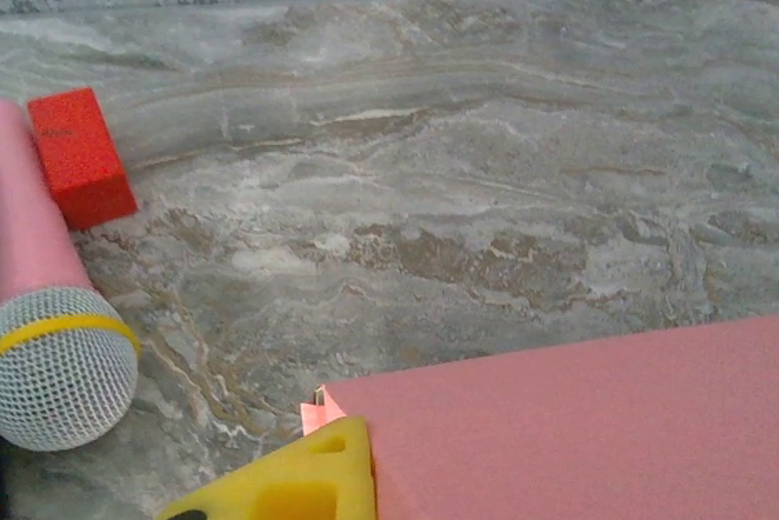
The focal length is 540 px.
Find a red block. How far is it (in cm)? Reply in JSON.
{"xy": [83, 157], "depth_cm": 23.6}
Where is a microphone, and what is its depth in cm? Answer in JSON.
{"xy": [42, 320], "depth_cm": 17.3}
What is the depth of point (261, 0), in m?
0.38
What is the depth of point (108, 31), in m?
0.33
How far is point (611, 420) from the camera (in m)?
0.08
